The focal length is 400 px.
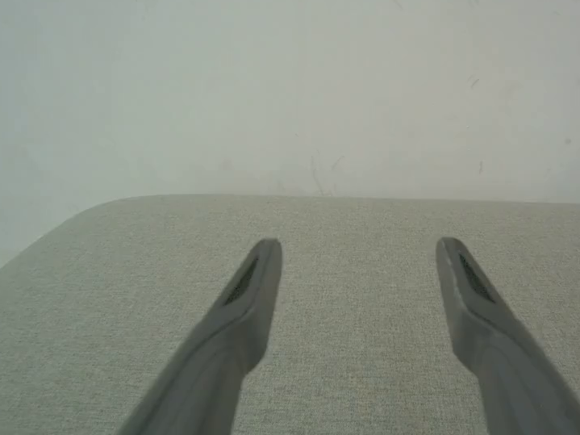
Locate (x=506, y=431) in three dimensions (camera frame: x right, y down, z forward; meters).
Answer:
(0.033, 0.034, 0.058)

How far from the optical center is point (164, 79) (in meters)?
0.626

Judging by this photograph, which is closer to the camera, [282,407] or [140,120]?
[282,407]

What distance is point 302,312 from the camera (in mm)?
302

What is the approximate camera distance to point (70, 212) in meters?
0.803

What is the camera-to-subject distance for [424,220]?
0.410 m

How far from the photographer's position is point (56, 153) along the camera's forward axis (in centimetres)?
73.9

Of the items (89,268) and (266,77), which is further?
(266,77)

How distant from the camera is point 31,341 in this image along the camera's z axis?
0.323 meters

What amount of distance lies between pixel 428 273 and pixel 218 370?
0.938ft

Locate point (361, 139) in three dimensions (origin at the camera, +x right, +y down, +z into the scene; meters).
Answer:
(0.110, -0.121, 0.605)

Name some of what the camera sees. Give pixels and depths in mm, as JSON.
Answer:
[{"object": "white wall", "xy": [376, 32], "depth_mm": 519}]

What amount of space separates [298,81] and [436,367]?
0.455 meters

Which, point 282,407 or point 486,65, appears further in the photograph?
point 486,65

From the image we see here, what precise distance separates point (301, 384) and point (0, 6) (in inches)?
27.03

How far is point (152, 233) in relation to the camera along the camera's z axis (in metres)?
0.451

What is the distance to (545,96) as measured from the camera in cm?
50.4

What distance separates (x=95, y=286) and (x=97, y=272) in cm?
2.5
